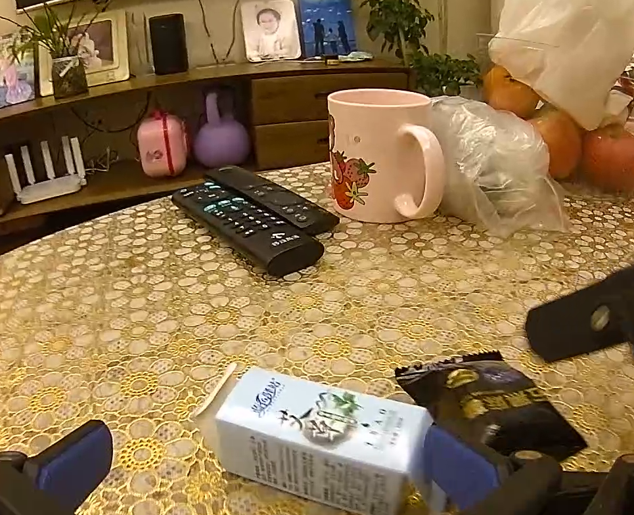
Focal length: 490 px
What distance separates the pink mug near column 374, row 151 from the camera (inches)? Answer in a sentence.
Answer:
The pink mug near column 374, row 151 sits 13.9 inches from the camera.
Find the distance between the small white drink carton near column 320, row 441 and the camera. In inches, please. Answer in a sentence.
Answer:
The distance between the lens and the small white drink carton near column 320, row 441 is 6.0 inches.
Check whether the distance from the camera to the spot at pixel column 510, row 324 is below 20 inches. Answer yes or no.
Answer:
Yes.
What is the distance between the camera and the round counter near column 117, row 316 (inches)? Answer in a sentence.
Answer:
The round counter near column 117, row 316 sits 10.8 inches from the camera.
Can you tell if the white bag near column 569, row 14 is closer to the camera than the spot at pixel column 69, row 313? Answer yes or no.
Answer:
No.
